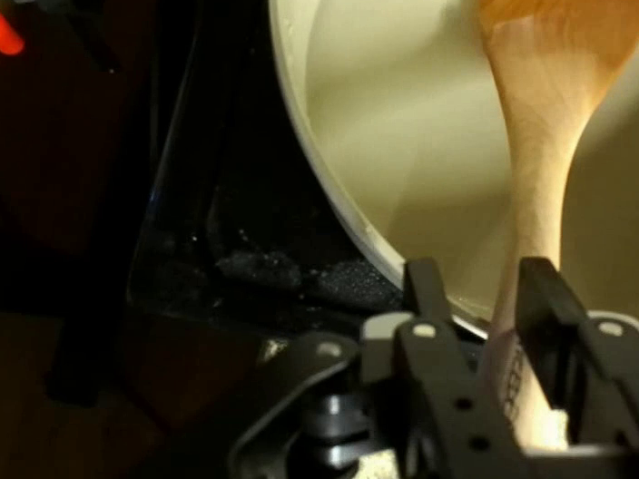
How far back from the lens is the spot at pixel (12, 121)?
48.0 in

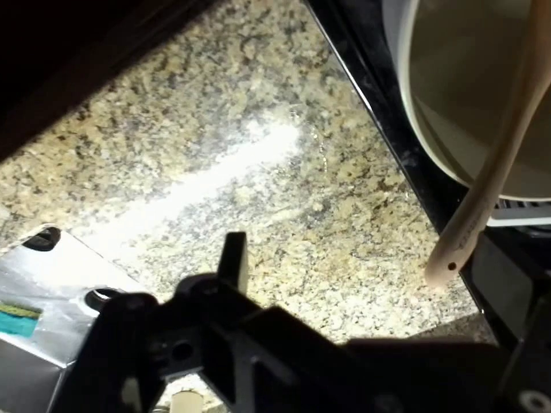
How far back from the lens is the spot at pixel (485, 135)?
14.1 in

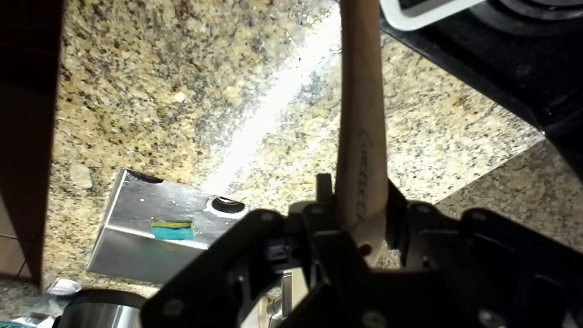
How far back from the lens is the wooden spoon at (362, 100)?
5.7 in

